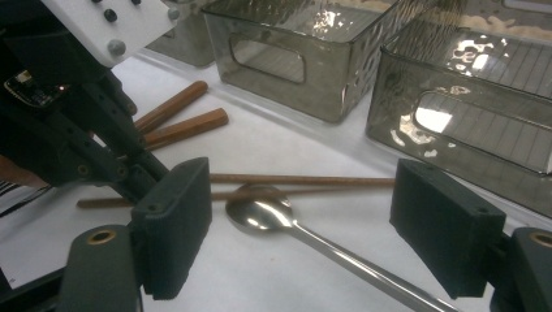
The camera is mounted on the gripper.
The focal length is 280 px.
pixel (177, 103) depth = 280 mm
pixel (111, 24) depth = 102 mm
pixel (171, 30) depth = 323 mm
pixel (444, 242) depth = 76 mm
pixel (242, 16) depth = 309 mm
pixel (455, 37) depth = 347 mm
